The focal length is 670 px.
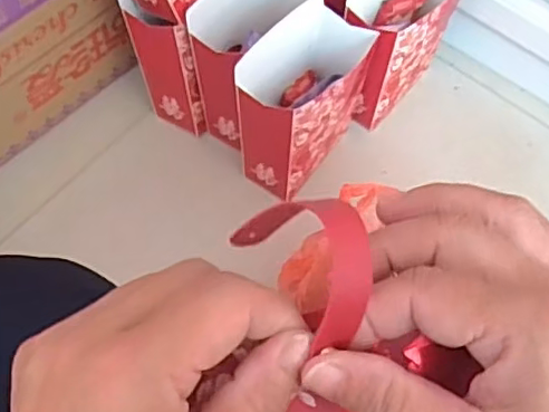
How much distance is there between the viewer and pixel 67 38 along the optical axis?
2.532 ft

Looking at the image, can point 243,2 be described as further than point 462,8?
No

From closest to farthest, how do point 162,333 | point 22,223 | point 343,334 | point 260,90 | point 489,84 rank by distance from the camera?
point 162,333 → point 343,334 → point 260,90 → point 22,223 → point 489,84

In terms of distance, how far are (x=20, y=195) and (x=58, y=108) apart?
118 mm

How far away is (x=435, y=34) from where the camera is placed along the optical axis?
803mm

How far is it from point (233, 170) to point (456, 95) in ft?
1.065

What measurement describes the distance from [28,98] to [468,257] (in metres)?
0.694

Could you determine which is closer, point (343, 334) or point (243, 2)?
point (343, 334)

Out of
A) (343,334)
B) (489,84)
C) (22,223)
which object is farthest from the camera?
(489,84)

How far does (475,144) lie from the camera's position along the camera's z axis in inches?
35.00

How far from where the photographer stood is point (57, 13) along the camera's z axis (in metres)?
0.737

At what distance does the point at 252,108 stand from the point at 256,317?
51.8 centimetres

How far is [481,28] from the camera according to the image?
0.865m

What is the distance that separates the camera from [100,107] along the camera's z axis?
2.886 feet

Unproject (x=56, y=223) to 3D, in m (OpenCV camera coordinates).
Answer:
(-0.256, 0.021, 0.791)

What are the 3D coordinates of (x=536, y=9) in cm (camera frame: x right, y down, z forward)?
(30.7, -23.0, 78.8)

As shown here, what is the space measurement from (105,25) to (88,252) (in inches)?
10.66

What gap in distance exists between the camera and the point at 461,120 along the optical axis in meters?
0.902

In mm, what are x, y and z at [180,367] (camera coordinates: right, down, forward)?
(-26, 45, 186)

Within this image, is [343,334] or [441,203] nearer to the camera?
[343,334]

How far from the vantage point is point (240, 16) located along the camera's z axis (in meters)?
0.776

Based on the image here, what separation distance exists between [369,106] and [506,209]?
0.626 metres

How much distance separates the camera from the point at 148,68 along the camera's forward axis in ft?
2.593
